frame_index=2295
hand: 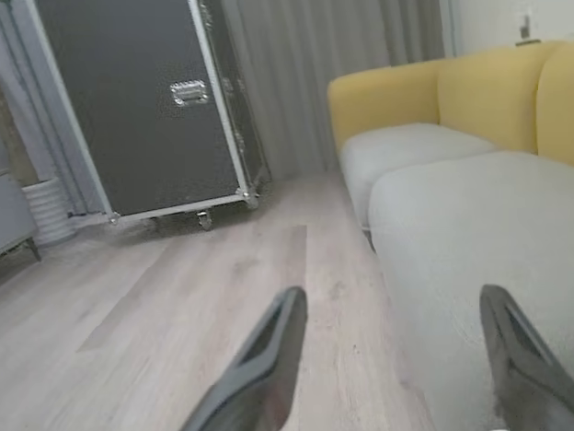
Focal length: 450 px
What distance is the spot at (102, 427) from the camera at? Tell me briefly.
I'd estimate 1.11 m.
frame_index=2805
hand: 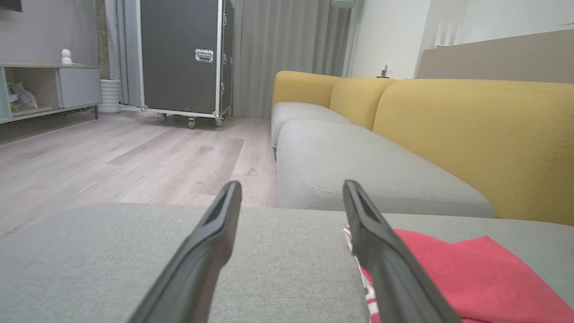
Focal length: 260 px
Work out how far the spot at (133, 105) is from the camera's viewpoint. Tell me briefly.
It's roughly 3.49 m from the lens.
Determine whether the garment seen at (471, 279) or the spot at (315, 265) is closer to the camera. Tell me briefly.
Looks like the garment seen at (471, 279).
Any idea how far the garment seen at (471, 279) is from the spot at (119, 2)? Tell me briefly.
I get 4.21 m.
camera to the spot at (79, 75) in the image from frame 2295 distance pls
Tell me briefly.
2.41 m, roughly.
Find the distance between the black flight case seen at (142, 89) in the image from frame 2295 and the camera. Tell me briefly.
It's about 2.41 m away.
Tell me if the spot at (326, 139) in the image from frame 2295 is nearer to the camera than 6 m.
Yep.
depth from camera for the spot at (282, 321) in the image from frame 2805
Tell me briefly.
The spot at (282, 321) in the image from frame 2805 sits about 0.22 m away.
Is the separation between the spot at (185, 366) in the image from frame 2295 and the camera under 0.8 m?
Nope.
